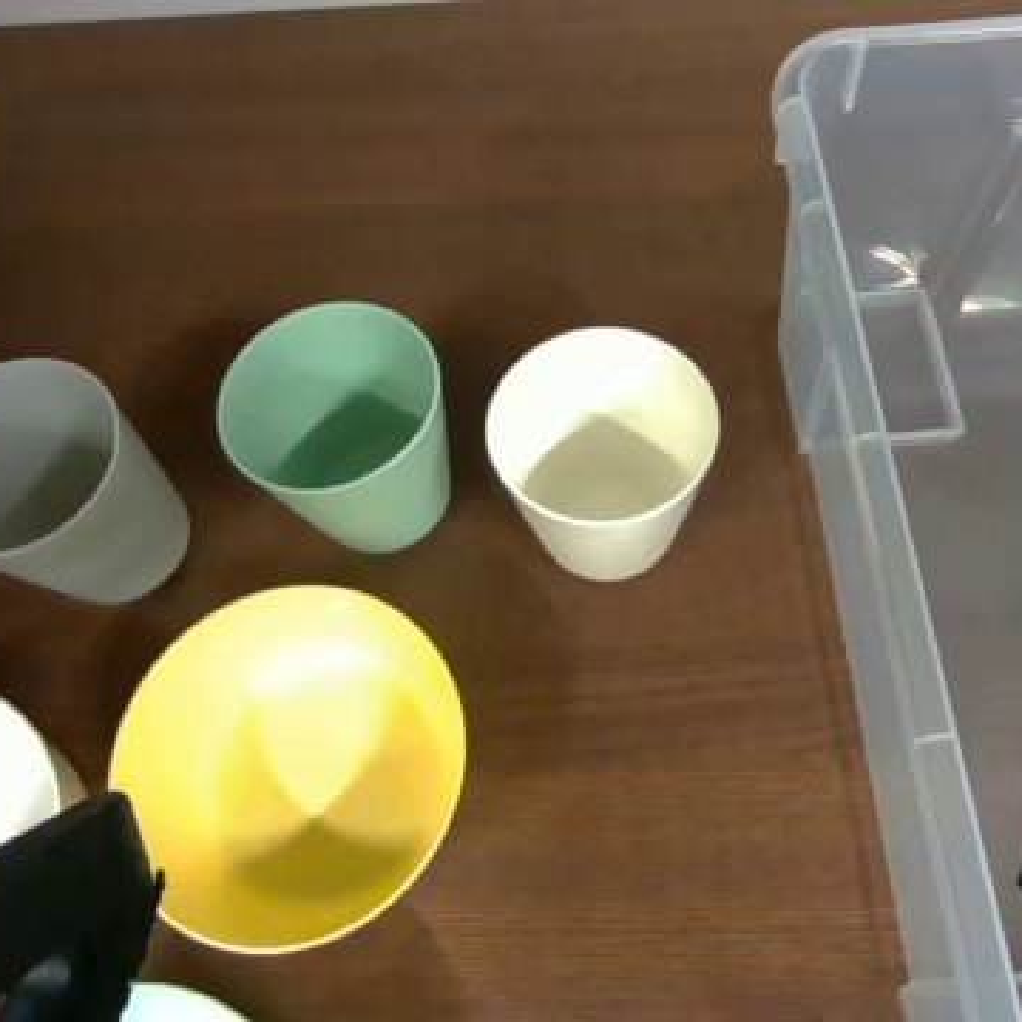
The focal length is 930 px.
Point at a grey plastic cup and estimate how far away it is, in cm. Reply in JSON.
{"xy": [38, 498], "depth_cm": 36.0}
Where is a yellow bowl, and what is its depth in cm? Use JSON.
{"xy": [290, 736], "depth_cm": 35.0}
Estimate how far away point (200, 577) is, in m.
0.383
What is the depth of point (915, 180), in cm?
35.7
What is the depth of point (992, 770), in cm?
34.1
